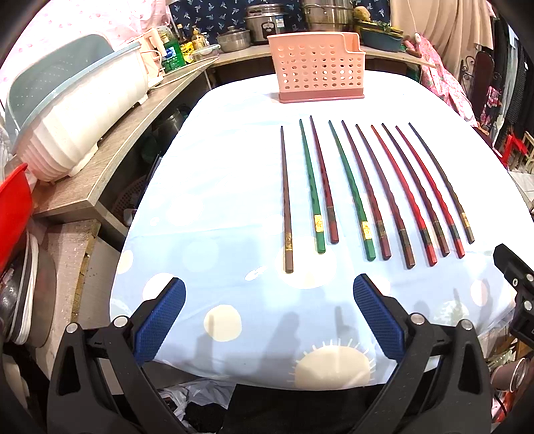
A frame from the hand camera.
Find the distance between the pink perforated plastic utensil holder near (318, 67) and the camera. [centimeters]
30.4 centimetres from the camera.
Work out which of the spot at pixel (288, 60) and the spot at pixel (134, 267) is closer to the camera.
The spot at pixel (134, 267), I think.
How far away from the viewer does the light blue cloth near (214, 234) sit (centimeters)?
Around 21.8 centimetres.
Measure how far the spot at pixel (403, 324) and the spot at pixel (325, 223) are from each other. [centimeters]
Around 14.5 centimetres.
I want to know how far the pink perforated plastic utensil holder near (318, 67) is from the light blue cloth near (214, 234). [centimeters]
I'd say 34.6 centimetres.
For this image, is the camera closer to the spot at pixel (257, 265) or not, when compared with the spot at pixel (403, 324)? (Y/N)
N
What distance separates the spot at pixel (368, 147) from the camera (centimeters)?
About 25.2 centimetres.
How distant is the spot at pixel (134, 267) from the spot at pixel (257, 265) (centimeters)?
roughly 15.6 centimetres
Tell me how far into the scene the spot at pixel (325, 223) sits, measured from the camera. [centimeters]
Close to 20.1 centimetres.
